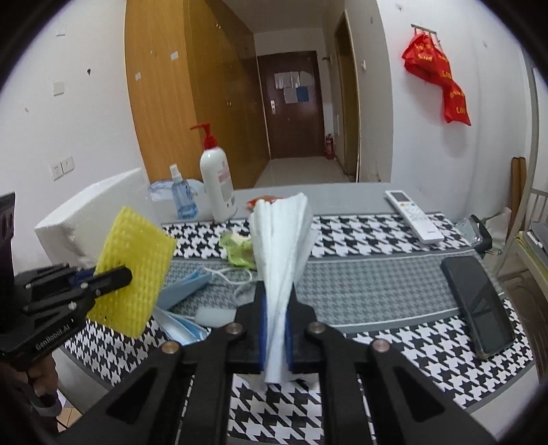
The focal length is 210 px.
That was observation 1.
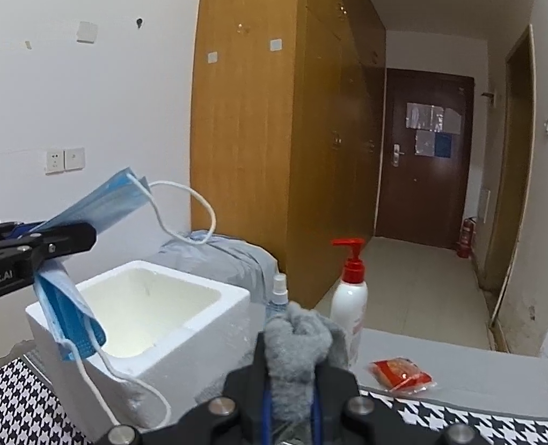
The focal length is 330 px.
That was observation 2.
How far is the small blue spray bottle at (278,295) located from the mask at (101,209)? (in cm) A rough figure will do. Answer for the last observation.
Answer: Around 31 centimetres, point to point.
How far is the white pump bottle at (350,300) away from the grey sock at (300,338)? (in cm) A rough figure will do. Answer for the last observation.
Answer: They're about 29 centimetres apart.
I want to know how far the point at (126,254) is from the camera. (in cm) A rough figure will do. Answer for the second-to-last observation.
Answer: About 15 centimetres from the camera.
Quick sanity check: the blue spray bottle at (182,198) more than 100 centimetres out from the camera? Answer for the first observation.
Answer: no
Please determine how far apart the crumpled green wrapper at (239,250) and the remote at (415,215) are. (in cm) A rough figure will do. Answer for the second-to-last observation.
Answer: approx 31 centimetres
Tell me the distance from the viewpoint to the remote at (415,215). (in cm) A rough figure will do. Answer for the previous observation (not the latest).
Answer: That's 32 centimetres.
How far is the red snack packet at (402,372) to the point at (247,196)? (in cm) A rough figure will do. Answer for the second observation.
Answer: roughly 130 centimetres
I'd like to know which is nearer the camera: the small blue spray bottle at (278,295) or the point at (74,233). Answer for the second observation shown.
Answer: the point at (74,233)
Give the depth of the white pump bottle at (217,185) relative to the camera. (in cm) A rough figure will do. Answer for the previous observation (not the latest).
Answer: The camera is 38 centimetres from the white pump bottle at (217,185).
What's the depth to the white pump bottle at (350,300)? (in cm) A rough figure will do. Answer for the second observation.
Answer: The white pump bottle at (350,300) sits about 38 centimetres away.
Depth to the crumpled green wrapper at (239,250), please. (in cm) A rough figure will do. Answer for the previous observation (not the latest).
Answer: 28 centimetres or so.
